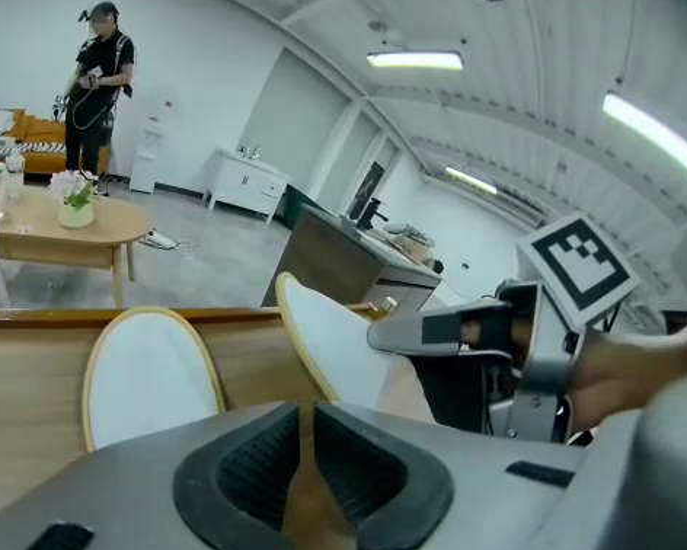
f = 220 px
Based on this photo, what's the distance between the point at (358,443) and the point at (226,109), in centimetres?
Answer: About 348.1 cm, straight-line.
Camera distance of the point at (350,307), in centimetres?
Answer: Roughly 41.4 cm from the viewpoint.
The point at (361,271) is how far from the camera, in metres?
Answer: Roughly 0.726 m from the viewpoint.
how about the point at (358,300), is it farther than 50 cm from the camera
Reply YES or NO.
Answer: YES.
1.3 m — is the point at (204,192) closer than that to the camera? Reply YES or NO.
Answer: NO.
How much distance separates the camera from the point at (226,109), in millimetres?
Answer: About 2281 mm.
